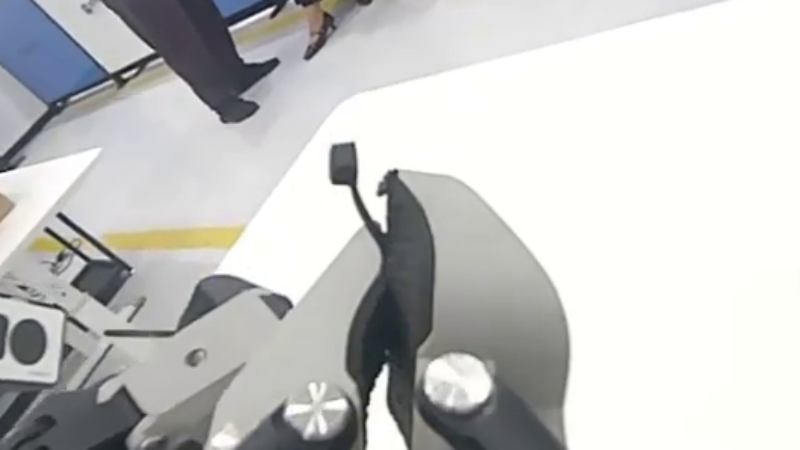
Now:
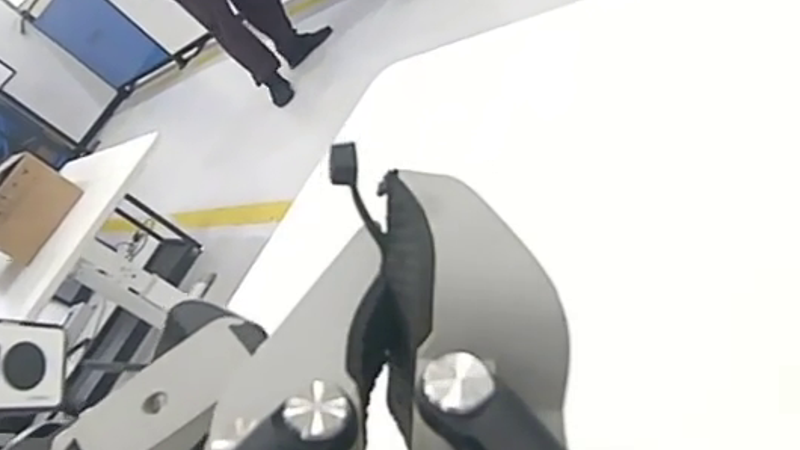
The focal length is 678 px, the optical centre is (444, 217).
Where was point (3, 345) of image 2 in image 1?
[11, 319]
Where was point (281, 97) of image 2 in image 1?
[236, 119]
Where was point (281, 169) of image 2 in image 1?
[221, 196]
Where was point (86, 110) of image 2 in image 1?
[13, 124]
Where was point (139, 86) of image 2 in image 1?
[72, 103]
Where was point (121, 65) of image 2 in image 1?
[54, 80]
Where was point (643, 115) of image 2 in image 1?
[602, 154]
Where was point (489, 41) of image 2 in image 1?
[455, 80]
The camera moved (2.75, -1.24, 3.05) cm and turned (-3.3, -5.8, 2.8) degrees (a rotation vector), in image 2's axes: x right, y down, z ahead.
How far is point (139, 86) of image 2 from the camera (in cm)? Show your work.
Same point in image 1: (72, 103)
Lens distortion: small
Without the rotation = (72, 103) rotated by (3.3, 5.8, -2.8) degrees = (148, 85)
Shift in x = 148 - 139 = 9 px, too small to triangulate
Depth ≈ 475.0 cm
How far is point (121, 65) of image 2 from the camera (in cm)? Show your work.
Same point in image 1: (54, 80)
Lens distortion: small
Without the rotation = (54, 80) rotated by (3.3, 5.8, -2.8) degrees = (130, 64)
Shift in x = 130 - 121 = 9 px, too small to triangulate
Depth ≈ 446.4 cm
